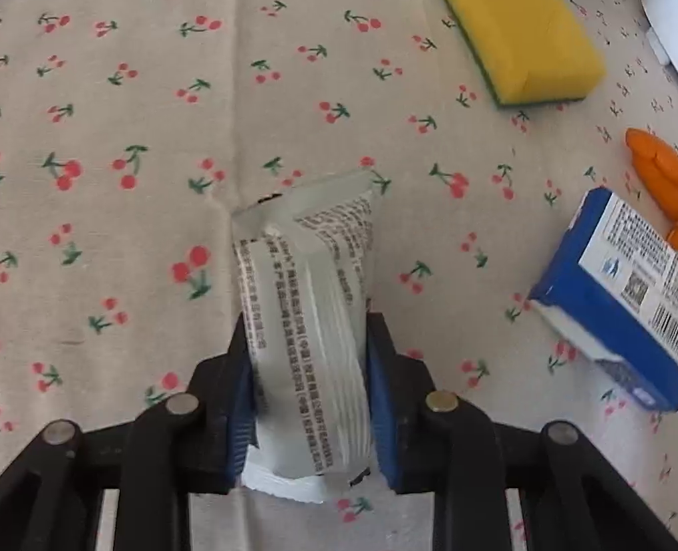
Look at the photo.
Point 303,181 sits 0.15 meters from the camera.
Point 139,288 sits 0.12 meters from the camera.
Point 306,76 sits 0.15 meters from the camera.
